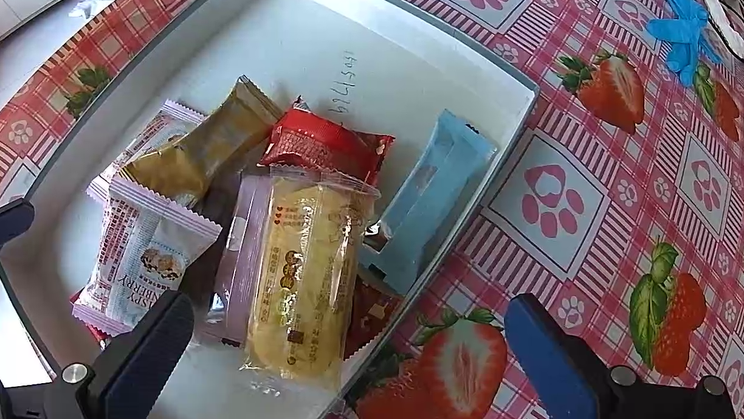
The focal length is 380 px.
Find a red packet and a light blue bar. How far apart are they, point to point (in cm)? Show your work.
Red packet: at (324, 140), depth: about 17.8 cm
Light blue bar: at (433, 191), depth: about 18.5 cm
Offset in the image plane: about 5.9 cm
Depth offset = 18.5 - 17.8 = 0.7 cm
Total distance = sqrt(offset in the image plane^2 + depth offset^2) = sqrt(5.9^2 + 0.7^2) = 5.9 cm
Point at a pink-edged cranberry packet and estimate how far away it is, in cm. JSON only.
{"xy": [143, 252], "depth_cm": 15.1}
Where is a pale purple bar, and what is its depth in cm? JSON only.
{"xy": [247, 252], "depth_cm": 17.4}
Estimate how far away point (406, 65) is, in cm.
22.5
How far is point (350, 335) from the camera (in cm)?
16.2
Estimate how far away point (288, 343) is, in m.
0.135
